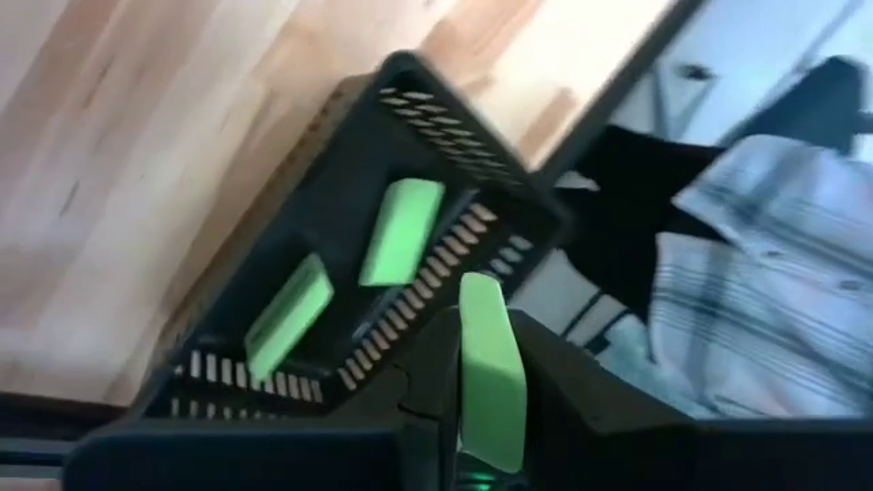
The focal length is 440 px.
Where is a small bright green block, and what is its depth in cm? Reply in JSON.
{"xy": [289, 315], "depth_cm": 18.3}
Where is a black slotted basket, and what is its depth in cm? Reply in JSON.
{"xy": [396, 130], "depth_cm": 18.4}
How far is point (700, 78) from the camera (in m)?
1.51
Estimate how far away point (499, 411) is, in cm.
8.1
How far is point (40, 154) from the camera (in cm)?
13.4
